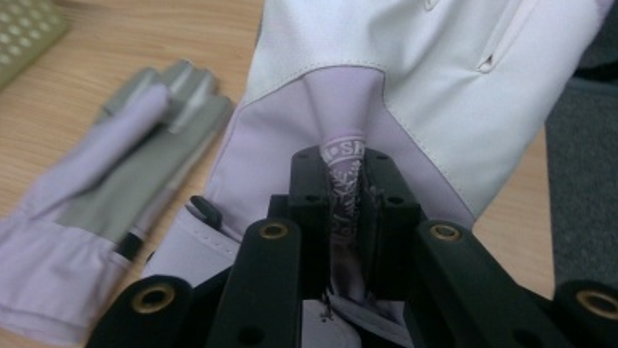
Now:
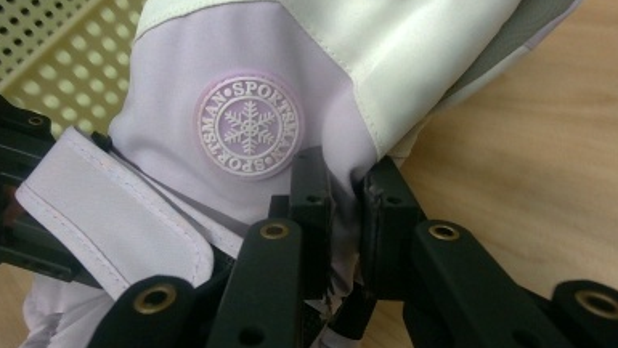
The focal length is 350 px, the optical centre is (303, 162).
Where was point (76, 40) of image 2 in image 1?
out of view
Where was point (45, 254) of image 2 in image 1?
out of view
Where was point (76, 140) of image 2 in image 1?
moved
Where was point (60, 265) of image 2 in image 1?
out of view
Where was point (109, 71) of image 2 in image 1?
out of view
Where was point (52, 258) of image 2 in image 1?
out of view
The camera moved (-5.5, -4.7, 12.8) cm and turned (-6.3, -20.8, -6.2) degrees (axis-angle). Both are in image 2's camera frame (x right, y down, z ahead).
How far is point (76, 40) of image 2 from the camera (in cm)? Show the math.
In image 1: out of view, so can't triangulate
Depth ~ 24.8 cm
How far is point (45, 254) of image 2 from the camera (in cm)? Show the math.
In image 1: out of view, so can't triangulate
Depth ~ 9.7 cm
